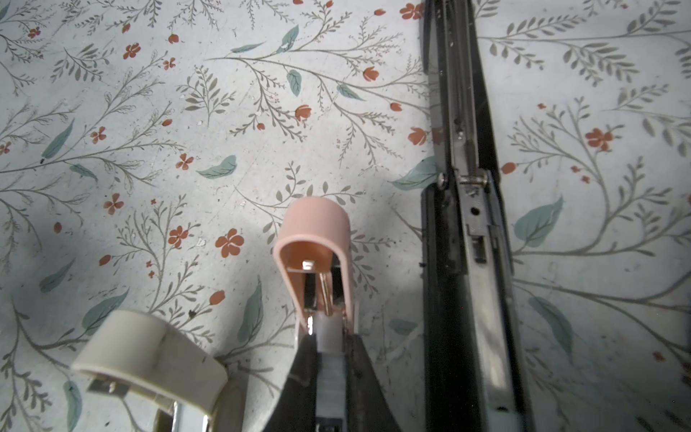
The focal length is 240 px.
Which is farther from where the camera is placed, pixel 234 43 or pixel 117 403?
pixel 234 43

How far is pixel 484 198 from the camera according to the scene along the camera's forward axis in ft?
0.348

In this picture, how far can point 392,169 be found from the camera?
14.6cm

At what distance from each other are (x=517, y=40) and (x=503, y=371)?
0.185 meters

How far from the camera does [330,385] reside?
0.259 ft

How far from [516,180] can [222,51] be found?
22.6cm

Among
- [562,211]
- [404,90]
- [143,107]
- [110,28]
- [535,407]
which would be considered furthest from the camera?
[110,28]

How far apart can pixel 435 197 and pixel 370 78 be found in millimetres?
93

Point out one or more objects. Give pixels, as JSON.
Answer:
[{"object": "pink stapler", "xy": [314, 224]}]

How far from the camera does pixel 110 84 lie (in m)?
0.203

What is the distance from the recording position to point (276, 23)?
0.645 ft

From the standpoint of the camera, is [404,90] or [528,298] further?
[404,90]

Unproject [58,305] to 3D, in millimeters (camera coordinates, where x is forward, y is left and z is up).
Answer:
(150, 170, -56)

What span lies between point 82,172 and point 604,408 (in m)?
0.325

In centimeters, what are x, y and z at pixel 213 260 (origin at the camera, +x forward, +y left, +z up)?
(14.5, 7.1, -2.8)

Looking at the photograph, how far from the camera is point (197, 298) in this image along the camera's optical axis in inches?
5.48

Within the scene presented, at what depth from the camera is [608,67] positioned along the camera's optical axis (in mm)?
146

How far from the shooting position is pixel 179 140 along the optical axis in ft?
0.574
